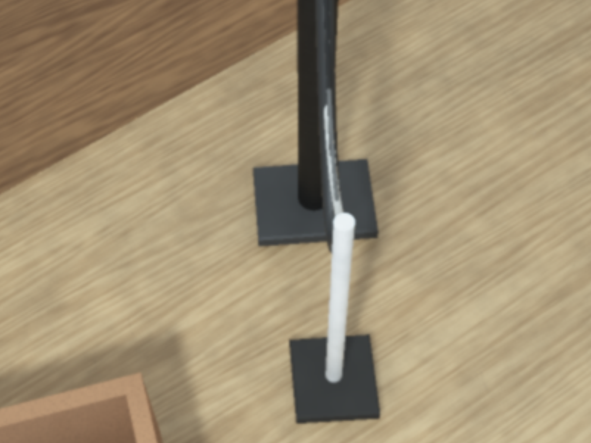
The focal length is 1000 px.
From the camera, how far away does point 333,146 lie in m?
0.684

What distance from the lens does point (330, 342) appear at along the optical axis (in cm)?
77.0

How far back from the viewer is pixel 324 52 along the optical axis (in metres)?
0.673

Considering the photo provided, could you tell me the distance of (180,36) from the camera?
2.201 meters

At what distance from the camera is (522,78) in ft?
3.353

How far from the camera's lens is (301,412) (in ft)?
2.678
